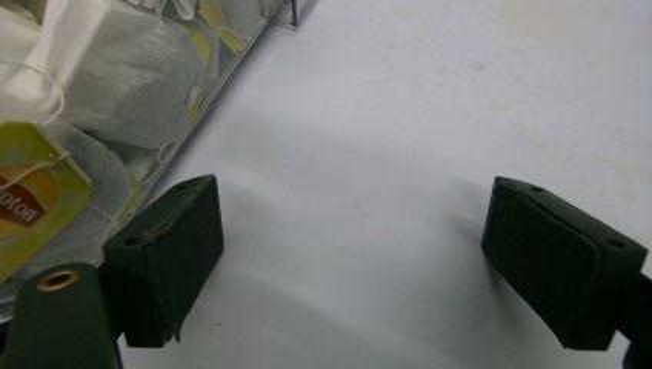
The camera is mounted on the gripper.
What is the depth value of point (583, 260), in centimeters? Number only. 6.3
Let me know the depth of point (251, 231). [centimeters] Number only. 10.4
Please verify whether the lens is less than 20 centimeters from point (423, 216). yes
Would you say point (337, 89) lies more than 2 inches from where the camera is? yes
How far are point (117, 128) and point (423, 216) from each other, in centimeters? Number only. 9.0
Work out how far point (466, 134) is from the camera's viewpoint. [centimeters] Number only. 12.1
